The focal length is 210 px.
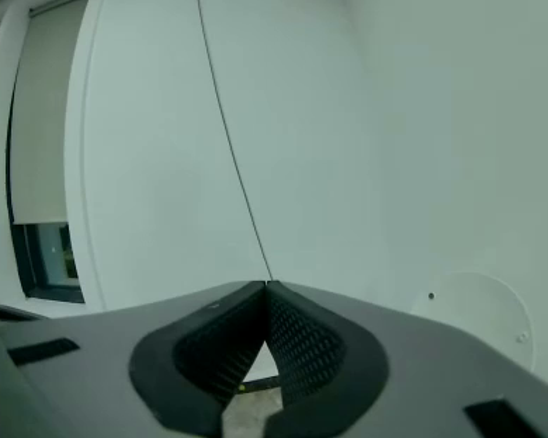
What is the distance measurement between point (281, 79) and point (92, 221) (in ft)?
3.712

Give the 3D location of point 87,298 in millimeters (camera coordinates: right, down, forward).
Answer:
(-889, 427, 834)

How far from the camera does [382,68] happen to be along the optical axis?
826mm

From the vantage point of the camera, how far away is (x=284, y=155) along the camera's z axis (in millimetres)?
936

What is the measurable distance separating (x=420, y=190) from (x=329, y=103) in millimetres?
608

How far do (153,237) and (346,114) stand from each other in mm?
1105

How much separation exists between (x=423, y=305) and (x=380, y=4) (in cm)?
131.6

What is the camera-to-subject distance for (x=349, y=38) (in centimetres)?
92.5

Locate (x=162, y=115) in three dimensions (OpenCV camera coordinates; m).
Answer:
(-0.508, -0.447, 0.808)

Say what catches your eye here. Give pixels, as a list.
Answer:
- lid (484, 323)

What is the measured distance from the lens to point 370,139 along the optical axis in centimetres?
101.5

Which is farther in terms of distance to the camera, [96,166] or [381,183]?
[381,183]

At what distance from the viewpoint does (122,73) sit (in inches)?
28.98

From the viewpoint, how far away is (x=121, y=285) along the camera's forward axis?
0.866 meters

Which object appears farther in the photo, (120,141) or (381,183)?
(381,183)

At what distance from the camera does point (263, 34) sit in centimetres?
83.6

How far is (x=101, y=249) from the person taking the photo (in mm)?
829
